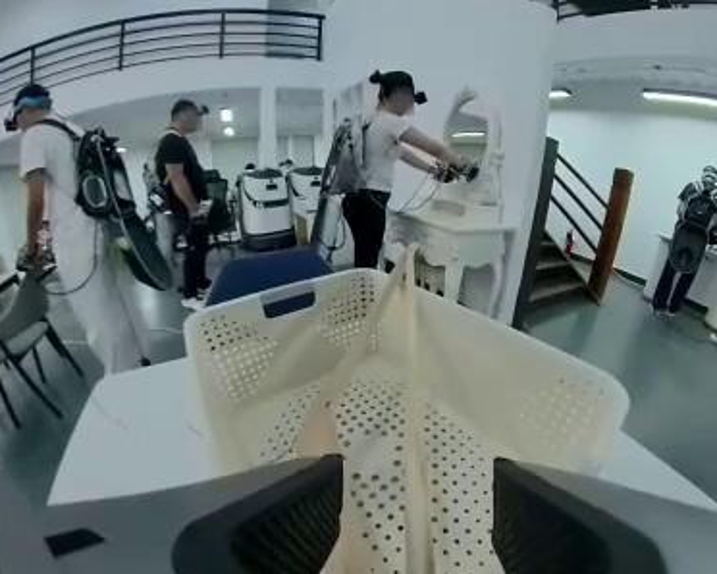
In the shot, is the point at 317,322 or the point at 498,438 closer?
the point at 498,438

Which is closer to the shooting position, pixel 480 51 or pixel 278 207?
pixel 480 51

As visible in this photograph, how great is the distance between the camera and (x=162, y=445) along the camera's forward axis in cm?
33.5

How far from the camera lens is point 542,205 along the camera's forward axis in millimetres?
1505

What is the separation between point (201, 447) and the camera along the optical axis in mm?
335

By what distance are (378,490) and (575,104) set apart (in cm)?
491.8

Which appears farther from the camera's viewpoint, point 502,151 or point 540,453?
point 502,151

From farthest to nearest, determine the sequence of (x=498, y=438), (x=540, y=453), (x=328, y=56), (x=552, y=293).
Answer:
(x=328, y=56) > (x=552, y=293) > (x=498, y=438) > (x=540, y=453)

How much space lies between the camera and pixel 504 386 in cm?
27.3

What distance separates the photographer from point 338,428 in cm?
34.3

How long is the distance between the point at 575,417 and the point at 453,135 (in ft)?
6.768

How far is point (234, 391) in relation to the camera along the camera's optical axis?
1.162 ft

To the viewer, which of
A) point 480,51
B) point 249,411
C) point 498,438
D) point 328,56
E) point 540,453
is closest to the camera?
point 540,453

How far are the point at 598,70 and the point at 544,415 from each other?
410.4 cm

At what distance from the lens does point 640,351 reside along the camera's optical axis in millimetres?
1543

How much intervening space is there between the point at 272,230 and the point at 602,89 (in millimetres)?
4803

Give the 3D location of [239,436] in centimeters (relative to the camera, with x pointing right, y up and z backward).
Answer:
(-15.3, -18.1, -33.2)

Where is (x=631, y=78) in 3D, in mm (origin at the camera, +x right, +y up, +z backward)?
(3119, 2678, -2185)

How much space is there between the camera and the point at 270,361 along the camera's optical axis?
0.374 meters

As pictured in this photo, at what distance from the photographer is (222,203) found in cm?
367.6

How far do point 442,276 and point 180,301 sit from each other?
2291mm

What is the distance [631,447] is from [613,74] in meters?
4.261

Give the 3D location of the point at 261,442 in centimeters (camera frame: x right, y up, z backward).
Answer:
(-12.3, -18.4, -32.4)
